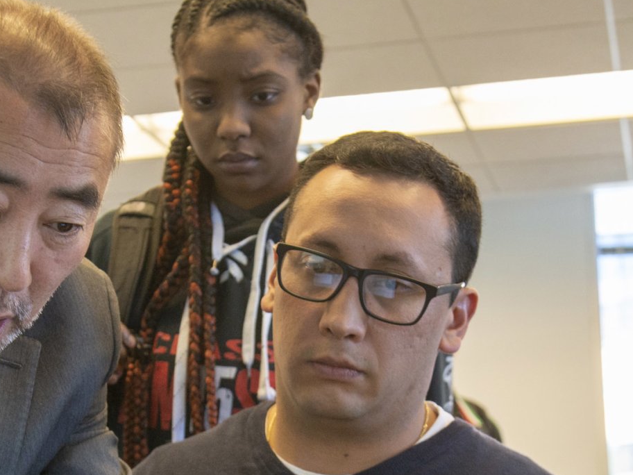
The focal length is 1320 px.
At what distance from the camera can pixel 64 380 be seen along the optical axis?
125cm

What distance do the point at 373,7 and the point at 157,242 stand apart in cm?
335

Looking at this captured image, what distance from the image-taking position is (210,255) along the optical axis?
2.00m

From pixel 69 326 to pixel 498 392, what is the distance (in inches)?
295

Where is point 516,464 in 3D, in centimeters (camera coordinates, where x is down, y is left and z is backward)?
(24, -21, -140)

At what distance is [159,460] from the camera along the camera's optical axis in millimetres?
1550

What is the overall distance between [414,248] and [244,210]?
0.62 meters

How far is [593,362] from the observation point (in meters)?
8.46

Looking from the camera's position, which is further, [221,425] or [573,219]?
[573,219]

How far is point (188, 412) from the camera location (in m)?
1.93

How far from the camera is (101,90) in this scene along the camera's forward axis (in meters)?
1.13

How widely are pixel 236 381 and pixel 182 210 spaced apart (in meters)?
0.28

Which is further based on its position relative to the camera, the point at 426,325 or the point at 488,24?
the point at 488,24

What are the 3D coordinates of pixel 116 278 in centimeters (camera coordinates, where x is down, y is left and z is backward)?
(6, 31, -201)

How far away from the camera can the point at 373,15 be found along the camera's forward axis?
5312mm

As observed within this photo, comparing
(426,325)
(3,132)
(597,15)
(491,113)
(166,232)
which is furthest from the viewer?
(491,113)

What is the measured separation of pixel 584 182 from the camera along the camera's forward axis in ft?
26.8

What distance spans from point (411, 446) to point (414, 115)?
549 centimetres

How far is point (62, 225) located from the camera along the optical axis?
1127 mm

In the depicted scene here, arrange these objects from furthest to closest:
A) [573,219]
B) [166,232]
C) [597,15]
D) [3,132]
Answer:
[573,219] > [597,15] > [166,232] > [3,132]

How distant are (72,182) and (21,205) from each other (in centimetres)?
5

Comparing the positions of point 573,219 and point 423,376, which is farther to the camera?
point 573,219

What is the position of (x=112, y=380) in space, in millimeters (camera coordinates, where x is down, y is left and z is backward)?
(219, 312, -2002)
